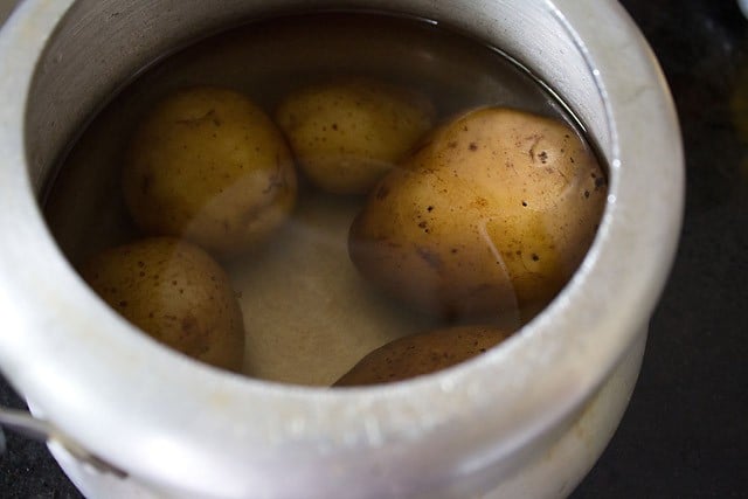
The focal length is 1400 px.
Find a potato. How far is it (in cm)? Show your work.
Position in the image: (482, 215)
Endpoints: (360, 269), (598, 166)
Span in the image = √((598 - 360)² + (269 - 166)²) = 259 px
Physical span ≈ 8.5 cm
Distance = focal length · physical span / span in the image = 1400 · 8.5 / 259 = 45.9 cm
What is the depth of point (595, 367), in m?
0.368
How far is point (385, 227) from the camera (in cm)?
46.7
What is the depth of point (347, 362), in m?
0.454
